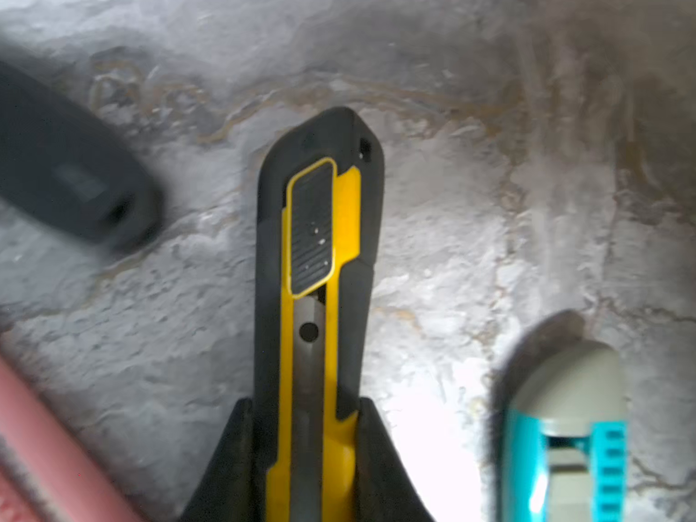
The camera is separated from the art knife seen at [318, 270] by 7.5 cm.
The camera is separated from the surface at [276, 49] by 9.9 cm.
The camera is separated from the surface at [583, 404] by 10.2 cm.
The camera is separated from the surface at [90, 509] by 7.9 cm.
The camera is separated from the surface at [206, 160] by 9.4 cm.
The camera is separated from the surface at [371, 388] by 10.4 cm.
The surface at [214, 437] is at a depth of 9.4 cm.
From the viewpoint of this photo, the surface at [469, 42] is 11.3 cm away.
